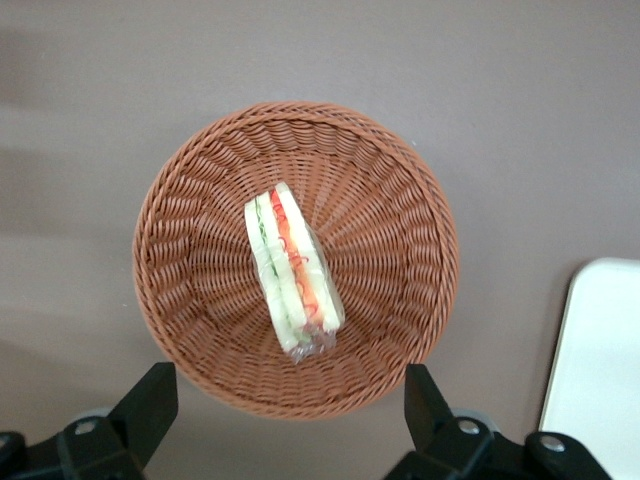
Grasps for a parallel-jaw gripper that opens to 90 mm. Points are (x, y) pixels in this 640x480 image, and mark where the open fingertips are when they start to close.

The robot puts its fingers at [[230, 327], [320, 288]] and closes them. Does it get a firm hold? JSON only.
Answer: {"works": false, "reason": "finger_hits_object"}

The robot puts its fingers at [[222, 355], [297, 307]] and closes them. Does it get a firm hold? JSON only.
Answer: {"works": false, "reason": "finger_hits_object"}

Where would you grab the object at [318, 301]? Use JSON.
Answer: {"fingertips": [[256, 310], [342, 277]]}

